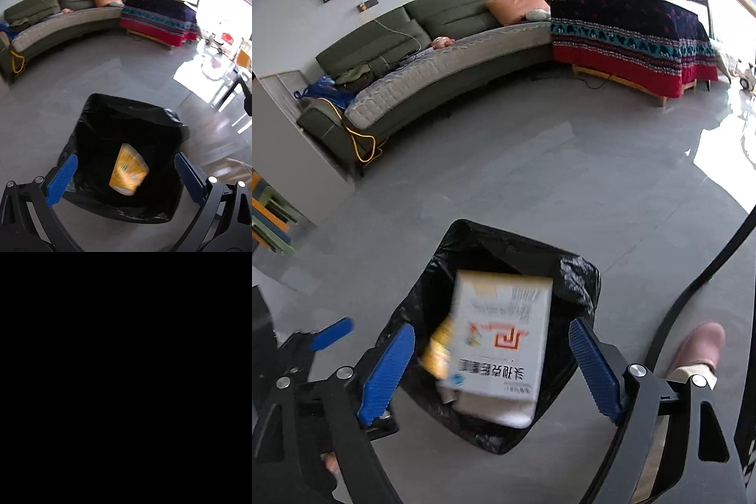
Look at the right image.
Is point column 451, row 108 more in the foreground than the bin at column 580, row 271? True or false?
false
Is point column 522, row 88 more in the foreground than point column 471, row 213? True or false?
false
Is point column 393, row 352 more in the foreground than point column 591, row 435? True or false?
true
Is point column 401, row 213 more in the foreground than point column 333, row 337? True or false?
false
